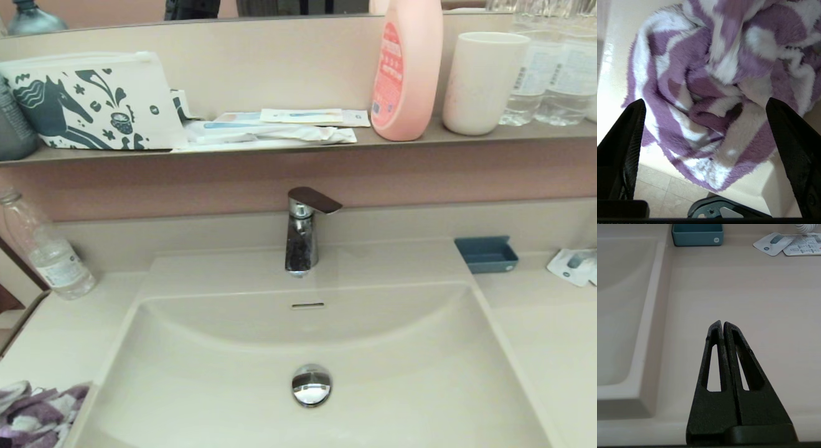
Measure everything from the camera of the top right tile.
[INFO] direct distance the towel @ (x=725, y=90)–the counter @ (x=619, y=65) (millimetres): 116
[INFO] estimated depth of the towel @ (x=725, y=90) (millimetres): 164
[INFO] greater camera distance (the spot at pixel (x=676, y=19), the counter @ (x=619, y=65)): counter @ (x=619, y=65)
